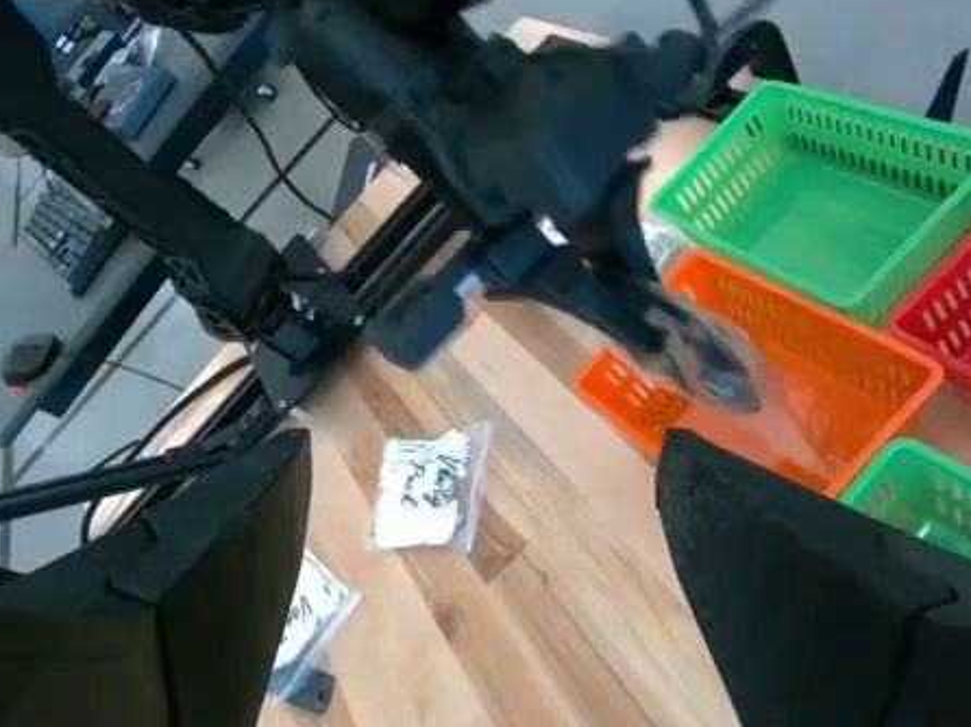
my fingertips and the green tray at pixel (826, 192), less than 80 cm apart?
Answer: Yep
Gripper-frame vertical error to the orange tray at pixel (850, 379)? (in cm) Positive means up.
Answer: -10.0
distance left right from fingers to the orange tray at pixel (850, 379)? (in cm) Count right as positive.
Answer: +22.4
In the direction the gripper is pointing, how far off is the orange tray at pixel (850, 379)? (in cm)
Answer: 25.4
